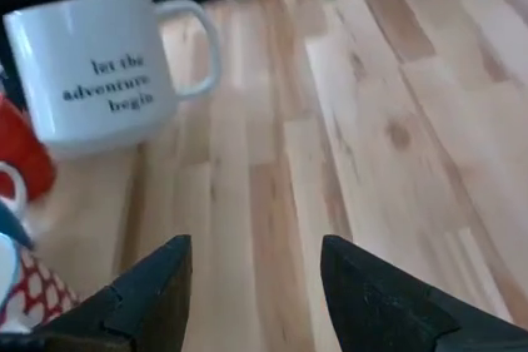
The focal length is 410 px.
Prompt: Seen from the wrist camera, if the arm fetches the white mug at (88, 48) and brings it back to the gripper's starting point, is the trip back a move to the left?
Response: no

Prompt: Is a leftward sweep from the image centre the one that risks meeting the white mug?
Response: yes

